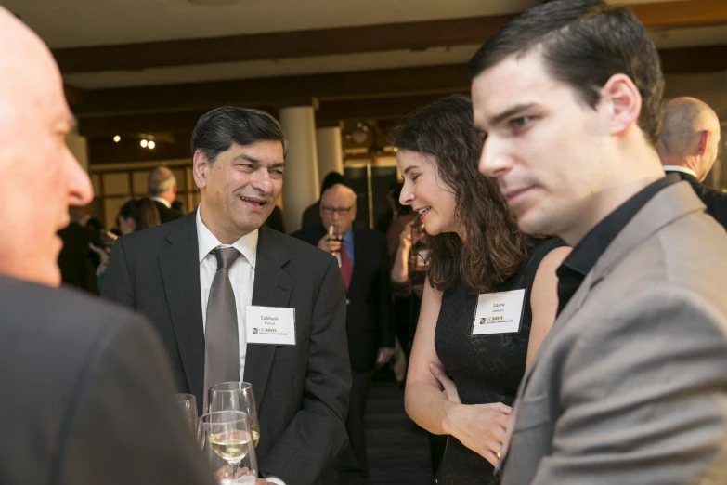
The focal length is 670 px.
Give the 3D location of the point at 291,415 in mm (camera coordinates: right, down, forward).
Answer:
(-206, 493, 1909)

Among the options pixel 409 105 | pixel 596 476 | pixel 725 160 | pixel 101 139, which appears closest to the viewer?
pixel 596 476

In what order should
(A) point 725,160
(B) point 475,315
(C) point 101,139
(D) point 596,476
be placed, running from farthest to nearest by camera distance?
(C) point 101,139 → (A) point 725,160 → (B) point 475,315 → (D) point 596,476

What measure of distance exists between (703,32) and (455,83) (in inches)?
130

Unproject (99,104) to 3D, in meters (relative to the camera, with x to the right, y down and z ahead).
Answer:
(-3.92, -2.05, 9.96)

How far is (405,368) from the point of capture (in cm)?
591

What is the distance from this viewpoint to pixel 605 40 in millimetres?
973

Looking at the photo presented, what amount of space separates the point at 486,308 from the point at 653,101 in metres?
0.88

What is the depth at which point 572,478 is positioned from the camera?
0.80 m

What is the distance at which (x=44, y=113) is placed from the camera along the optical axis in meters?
0.62

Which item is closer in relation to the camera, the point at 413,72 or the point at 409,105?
the point at 413,72

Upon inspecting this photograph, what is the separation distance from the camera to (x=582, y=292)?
931 millimetres

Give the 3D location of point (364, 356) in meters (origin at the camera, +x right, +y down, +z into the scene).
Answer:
(0.01, 0.71, 4.20)

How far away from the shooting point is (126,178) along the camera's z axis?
1669cm

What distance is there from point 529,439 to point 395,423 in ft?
14.9

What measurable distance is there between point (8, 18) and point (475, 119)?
0.67 meters

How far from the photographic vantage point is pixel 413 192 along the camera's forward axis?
6.24 ft

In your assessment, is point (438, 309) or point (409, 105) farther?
point (409, 105)

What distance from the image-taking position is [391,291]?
14.9 feet

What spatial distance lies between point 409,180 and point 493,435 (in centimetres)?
75

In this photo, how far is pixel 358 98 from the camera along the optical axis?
500 inches

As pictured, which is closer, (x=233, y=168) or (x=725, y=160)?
(x=233, y=168)

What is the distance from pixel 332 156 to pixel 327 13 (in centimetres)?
609
